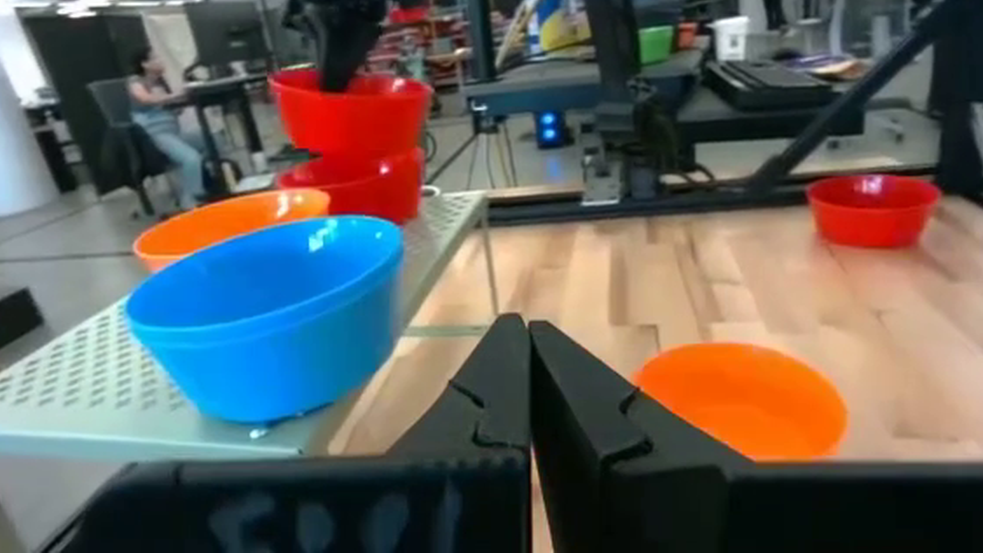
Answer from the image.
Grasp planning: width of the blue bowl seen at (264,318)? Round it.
0.10 metres
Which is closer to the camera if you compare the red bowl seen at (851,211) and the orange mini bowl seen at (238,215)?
the orange mini bowl
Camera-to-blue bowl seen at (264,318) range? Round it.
0.20 metres
